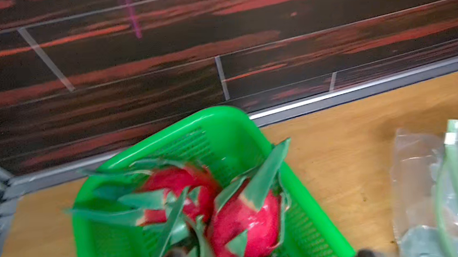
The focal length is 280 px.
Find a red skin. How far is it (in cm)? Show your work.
Pixel: (236, 218)
Edges: (210, 224), (279, 235)
Size in the image = √((279 - 210)² + (235 - 224)²) = 70 px
True size ≈ 8.5 cm
Depth = focal length · true size / size in the image = 280 · 8.5 / 70 = 34.0 cm
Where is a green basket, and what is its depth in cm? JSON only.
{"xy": [217, 139], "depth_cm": 44.1}
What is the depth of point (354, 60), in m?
0.540
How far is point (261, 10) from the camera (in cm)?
40.4
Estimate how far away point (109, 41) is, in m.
0.373
